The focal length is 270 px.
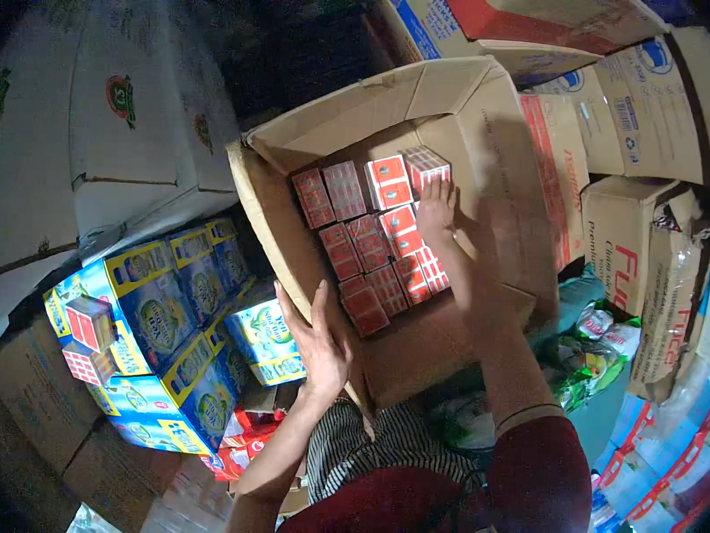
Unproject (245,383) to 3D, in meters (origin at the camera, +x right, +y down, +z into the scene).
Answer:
(-0.323, 0.342, 0.707)

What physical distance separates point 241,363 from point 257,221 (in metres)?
0.589

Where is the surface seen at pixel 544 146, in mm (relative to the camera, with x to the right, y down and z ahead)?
(459, -292, 498)

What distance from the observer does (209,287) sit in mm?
692

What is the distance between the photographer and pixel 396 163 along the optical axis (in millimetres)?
565

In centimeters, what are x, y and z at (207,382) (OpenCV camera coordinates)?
(-35.7, 27.9, 54.8)

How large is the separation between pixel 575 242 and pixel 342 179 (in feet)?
2.071

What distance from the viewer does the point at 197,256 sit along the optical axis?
67.3cm

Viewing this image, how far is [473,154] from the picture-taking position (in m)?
0.461

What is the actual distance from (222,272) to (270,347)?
0.980 feet

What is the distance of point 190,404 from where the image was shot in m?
0.457

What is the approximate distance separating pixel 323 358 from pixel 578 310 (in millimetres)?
599

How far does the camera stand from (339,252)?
650 millimetres

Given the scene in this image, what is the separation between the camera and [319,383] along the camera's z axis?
1.051 feet

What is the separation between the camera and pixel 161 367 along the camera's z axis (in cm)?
41.9

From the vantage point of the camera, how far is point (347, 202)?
0.626 meters
